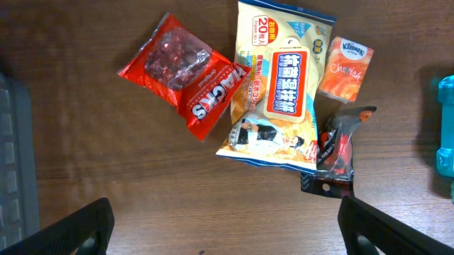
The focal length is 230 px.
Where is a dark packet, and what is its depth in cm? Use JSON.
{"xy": [328, 183], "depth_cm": 31.8}
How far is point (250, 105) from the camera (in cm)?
29.3
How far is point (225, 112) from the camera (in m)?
0.33
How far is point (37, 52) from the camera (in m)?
0.34
